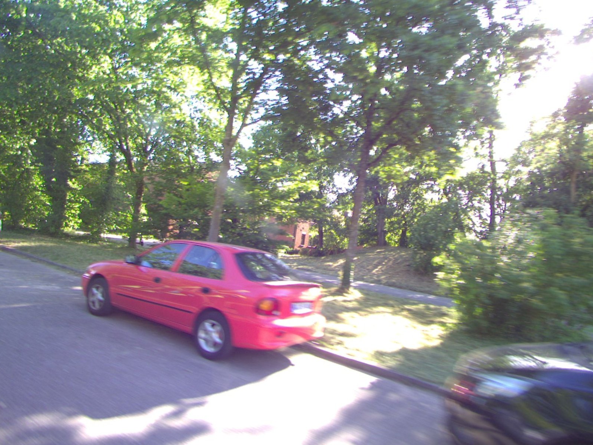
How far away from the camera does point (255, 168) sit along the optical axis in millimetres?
13719

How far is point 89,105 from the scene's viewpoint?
13.3 metres

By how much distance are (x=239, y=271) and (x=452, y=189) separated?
20802 mm

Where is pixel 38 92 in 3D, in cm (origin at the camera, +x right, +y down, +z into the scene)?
(-807, -390, 1198)

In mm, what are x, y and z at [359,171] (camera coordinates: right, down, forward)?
(1964, -1518, 11278)

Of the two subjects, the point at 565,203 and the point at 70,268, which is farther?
the point at 565,203

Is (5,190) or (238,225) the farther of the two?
(5,190)

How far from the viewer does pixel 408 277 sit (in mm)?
18441

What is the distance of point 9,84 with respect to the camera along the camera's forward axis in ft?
42.5

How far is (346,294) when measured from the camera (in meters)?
10.9

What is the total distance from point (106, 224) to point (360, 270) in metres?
13.6

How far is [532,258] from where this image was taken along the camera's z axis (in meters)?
6.30

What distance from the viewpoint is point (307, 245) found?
140ft

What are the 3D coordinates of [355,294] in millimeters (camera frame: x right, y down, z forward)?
(1797, 2111, 10969)

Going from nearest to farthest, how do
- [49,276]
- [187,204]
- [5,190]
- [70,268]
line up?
1. [49,276]
2. [70,268]
3. [187,204]
4. [5,190]

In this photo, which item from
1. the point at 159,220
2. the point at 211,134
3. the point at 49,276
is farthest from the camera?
the point at 159,220

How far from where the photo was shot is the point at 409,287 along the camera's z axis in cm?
1694

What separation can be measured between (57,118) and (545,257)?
15393 millimetres

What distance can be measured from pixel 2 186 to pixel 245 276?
16.7 m

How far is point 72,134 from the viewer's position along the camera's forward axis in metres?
13.2

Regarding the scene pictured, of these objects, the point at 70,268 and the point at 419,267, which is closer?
the point at 70,268

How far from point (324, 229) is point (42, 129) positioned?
21.1 metres

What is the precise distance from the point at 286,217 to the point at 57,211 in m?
9.76
